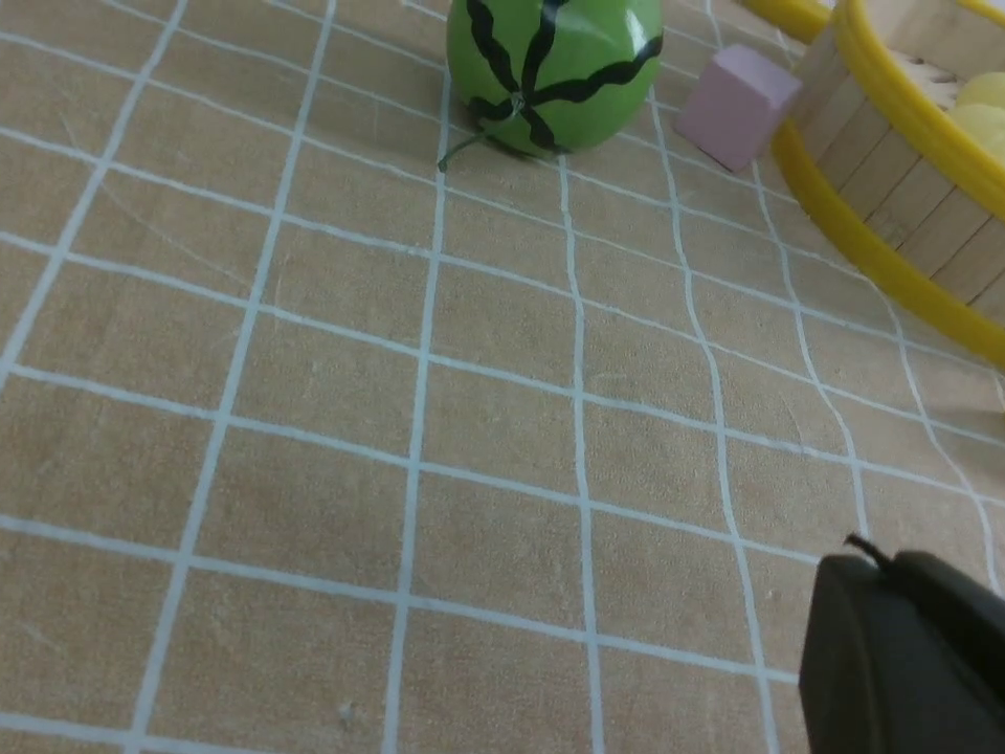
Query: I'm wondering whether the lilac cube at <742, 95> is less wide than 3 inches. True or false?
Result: True
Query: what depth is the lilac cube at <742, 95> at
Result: Roughly 39.6 centimeters from the viewpoint.
